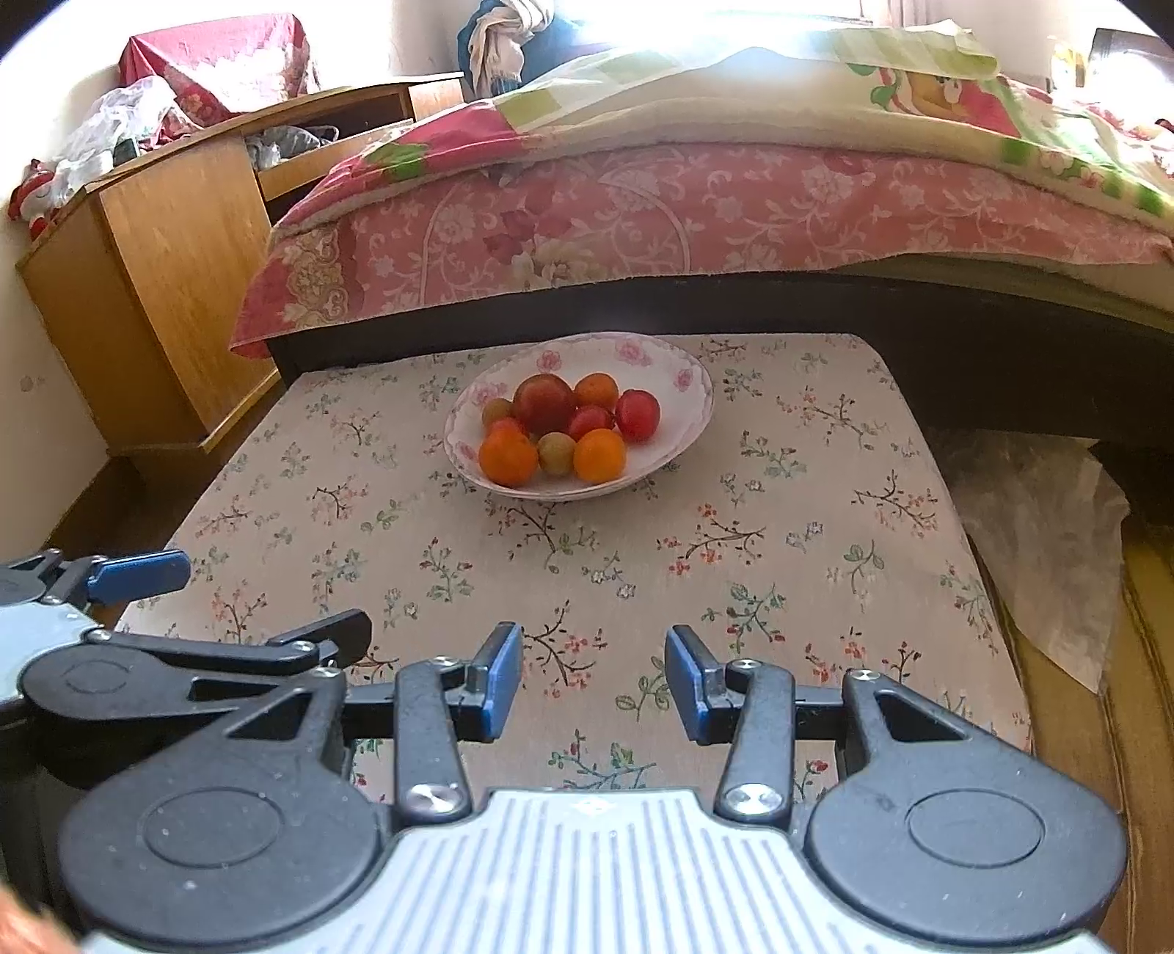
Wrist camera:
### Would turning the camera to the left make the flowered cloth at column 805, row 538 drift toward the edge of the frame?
yes

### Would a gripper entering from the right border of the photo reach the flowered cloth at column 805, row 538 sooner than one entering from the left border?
yes

